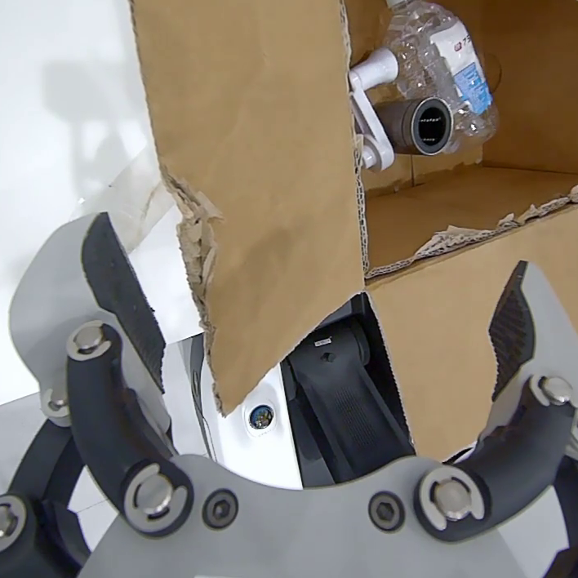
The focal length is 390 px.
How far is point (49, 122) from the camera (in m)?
0.276
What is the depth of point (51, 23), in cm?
26.4
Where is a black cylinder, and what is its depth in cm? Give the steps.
Location: (415, 125)
Endpoints: (385, 131), (452, 123)
Span in pixels = √((452 − 385)² + (131 − 123)²) = 67 px
Actual span ≈ 5.6 cm
Depth = focal length × actual span / span in pixels = 390 × 5.6 / 67 = 32.6 cm
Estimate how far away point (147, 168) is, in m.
0.314
